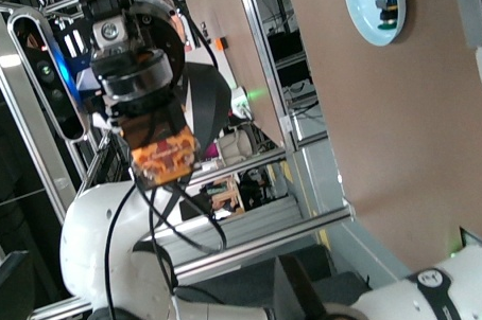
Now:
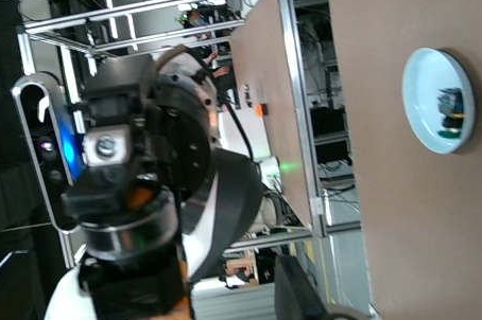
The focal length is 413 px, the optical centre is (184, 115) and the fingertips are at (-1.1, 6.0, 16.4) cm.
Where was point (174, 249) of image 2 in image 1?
[173, 95]
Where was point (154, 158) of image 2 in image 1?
[144, 44]
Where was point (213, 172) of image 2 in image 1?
[186, 79]
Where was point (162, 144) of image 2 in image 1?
[148, 35]
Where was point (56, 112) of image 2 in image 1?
[47, 39]
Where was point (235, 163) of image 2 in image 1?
[202, 72]
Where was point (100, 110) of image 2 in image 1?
[97, 9]
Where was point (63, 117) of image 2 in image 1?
[53, 43]
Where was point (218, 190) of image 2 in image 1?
[192, 95]
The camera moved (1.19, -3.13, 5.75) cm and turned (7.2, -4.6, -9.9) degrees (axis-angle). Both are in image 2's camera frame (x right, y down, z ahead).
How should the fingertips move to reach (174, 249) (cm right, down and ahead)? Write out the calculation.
In image 1: (173, 95)
Lens distortion: small
Corrected for the turn = (173, 95) rotated by (-7.2, 4.6, 9.9) degrees = (205, 148)
Disparity in y = 148 - 249 = -101 px
Pixels from centre = 148 - 115 = 33 px
Depth = (focal length * move down - pixels from centre * move ahead) / disparity = (413 * (-3.13) - 33 * 5.75) / (-101) = (-1292.69 - 189.75) / (-101) = -1482.44 / (-101) = 14.7 cm
Right of the camera = (x - centre x) * depth / focal length = (174 - 184) * 14.7 / 413 = -0.4 cm
Down from the camera = (y - centre y) * depth / focal length = (249 - 115) * 14.7 / 413 = 4.8 cm
From the fingertips = (right, down, depth) - fingertips = (-0.4, 4.8, 14.7) - (-1.1, 6.0, 16.4) = (0.7, -1.2, -1.7) cm
Would closing now pinch that exact spot? maybe
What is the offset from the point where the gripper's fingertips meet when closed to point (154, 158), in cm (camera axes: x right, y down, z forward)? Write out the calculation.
In image 1: (144, 44)
Lens distortion: small
Corrected for the turn = (144, 44) rotated by (-7.2, 4.6, 9.9) degrees = (186, 94)
Disparity in y = 94 - 158 = -64 px
Pixels from centre = 94 - 115 = -21 px
Depth = (focal length * move down - pixels from centre * move ahead) / disparity = (413 * (-3.13) - (-21) * 5.75) / (-64) = (-1292.69 - (-120.75)) / (-64) = -1171.94 / (-64) = 18.3 cm
Right of the camera = (x - centre x) * depth / focal length = (154 - 184) * 18.3 / 413 = -1.3 cm
Down from the camera = (y - centre y) * depth / focal length = (158 - 115) * 18.3 / 413 = 1.9 cm
From the fingertips = (right, down, depth) - fingertips = (-1.3, 1.9, 18.3) - (-1.1, 6.0, 16.4) = (-0.2, -4.1, 1.9) cm
Would closing now pinch that exact spot? no
